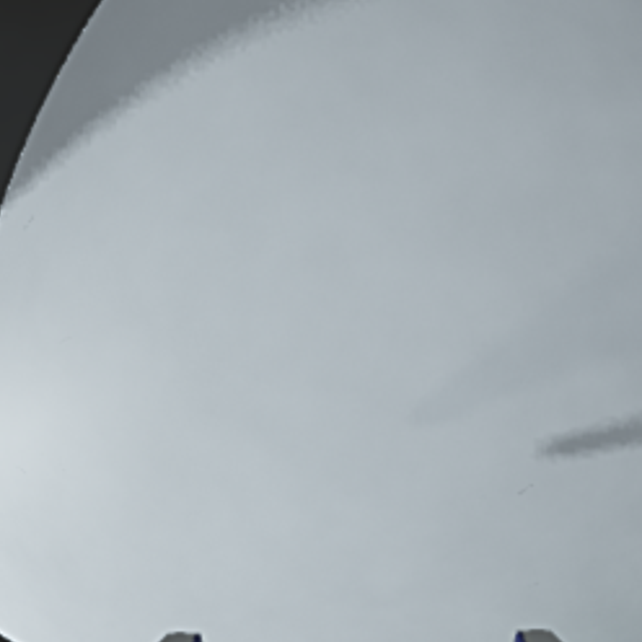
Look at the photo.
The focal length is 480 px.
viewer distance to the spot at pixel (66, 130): 14.5 centimeters.
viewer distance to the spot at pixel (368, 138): 13.9 centimeters.
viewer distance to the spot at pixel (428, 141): 13.8 centimeters.
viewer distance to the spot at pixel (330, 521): 15.8 centimeters.
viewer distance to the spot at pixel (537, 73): 13.1 centimeters.
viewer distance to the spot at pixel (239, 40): 13.7 centimeters.
